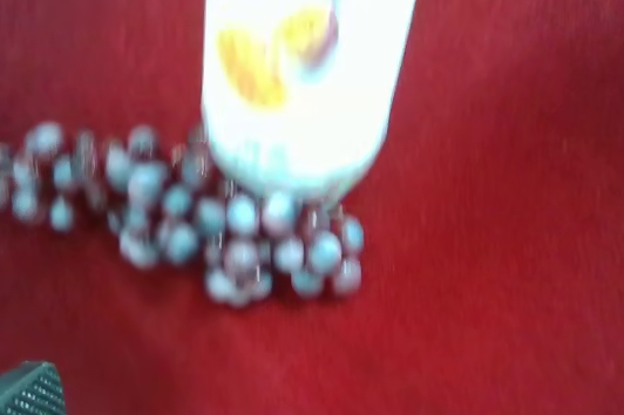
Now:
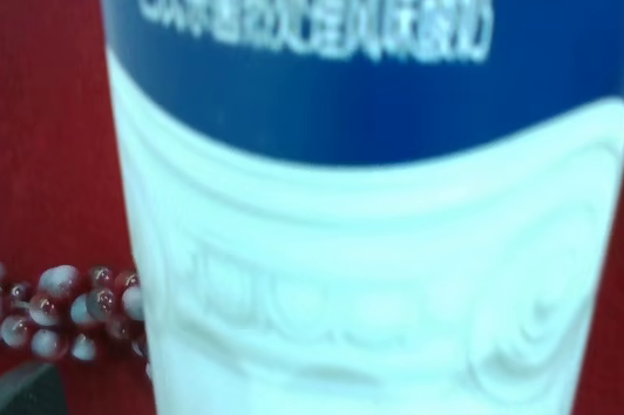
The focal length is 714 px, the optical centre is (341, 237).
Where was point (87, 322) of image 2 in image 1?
[68, 187]
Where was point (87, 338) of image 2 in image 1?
[66, 204]
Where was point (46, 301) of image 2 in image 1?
[30, 164]
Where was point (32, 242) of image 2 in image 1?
[19, 115]
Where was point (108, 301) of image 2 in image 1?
[91, 167]
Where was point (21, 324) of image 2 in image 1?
[4, 184]
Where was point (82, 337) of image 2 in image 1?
[62, 203]
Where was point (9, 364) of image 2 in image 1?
out of view
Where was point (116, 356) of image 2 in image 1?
[91, 230]
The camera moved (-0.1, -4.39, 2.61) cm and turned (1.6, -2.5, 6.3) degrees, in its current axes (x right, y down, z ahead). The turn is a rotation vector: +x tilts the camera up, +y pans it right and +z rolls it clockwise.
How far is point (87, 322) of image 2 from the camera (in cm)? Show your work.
In image 1: (68, 187)
Lens distortion: small
Without the rotation = (68, 187) rotated by (-1.6, 2.5, -6.3) degrees = (101, 236)
Disparity in y = 236 - 322 = -86 px
Pixels from centre = 236 - 237 = -1 px
Depth = (focal length * move down - pixels from centre * move ahead) / disparity = (714 * (-4.39) - (-1) * 2.61) / (-86) = (-3134.46 - (-2.61)) / (-86) = -3131.85 / (-86) = 36.4 cm
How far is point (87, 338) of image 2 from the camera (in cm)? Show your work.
In image 1: (66, 204)
Lens distortion: small
Without the rotation = (66, 204) rotated by (-1.6, 2.5, -6.3) degrees = (100, 252)
Disparity in y = 252 - 338 = -86 px
Pixels from centre = 252 - 237 = 15 px
Depth = (focal length * move down - pixels from centre * move ahead) / disparity = (714 * (-4.39) - 15 * 2.61) / (-86) = (-3134.46 - 39.15) / (-86) = -3173.61 / (-86) = 36.9 cm
